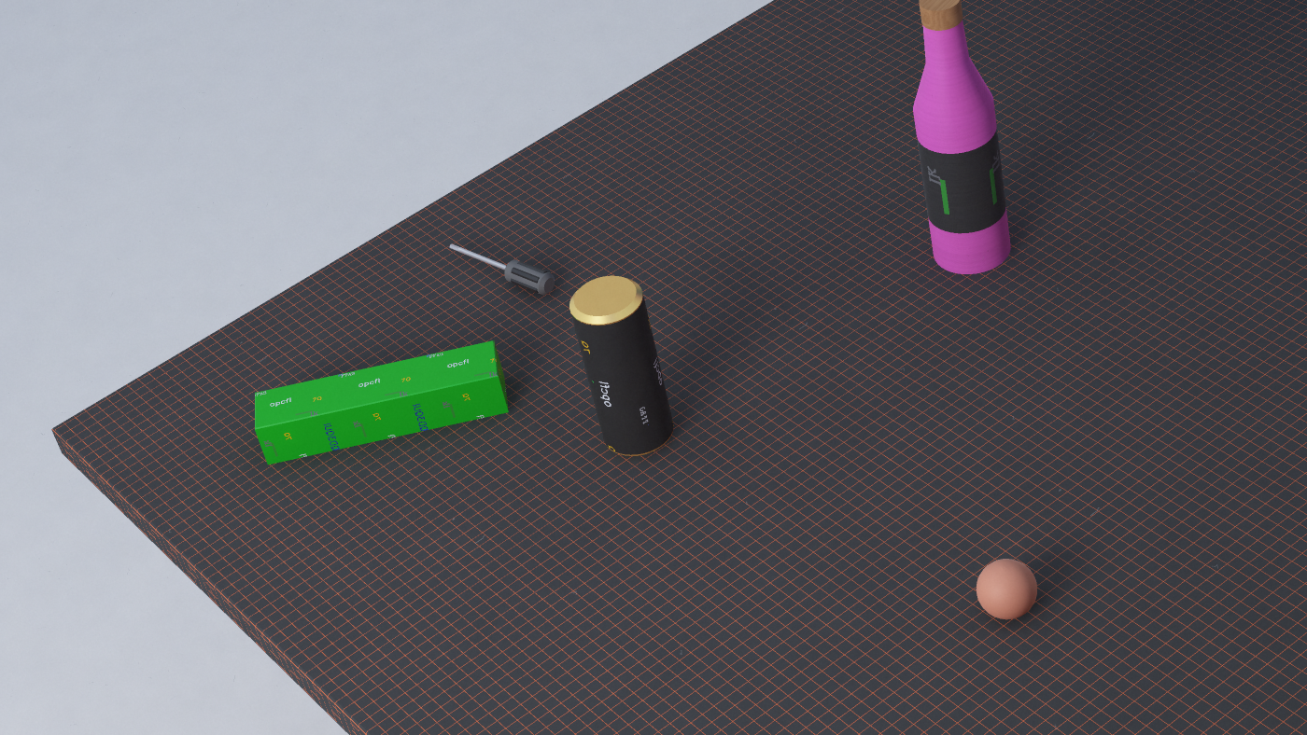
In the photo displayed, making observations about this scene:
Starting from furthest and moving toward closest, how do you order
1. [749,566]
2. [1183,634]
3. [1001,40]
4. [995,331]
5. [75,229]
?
[75,229] > [1001,40] > [995,331] > [749,566] > [1183,634]

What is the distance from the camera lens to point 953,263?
1995mm

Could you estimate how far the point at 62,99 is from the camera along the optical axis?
3.717m

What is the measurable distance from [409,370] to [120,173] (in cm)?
168.3

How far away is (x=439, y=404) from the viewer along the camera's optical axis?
76.99 inches

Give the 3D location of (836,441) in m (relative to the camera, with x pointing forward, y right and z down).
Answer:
(1.878, 0.132, 0.054)

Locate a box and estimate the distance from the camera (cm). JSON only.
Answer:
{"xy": [380, 402], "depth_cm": 194.8}

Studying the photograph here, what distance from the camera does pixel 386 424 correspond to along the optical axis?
1.962 metres

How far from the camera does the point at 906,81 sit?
7.245 feet

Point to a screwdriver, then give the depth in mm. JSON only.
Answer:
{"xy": [519, 272], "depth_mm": 2071}

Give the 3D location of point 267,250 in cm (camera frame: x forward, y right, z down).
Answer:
(334.1, -49.6, -15.1)

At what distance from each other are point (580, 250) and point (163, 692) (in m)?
0.908

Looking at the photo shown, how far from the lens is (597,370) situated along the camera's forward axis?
6.081 ft

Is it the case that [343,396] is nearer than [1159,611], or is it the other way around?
[1159,611]

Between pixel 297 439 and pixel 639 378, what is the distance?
0.283m

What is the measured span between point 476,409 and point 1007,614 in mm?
470

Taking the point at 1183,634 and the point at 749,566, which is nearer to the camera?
the point at 1183,634

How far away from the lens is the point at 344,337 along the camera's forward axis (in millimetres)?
2078

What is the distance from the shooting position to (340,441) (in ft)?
6.452
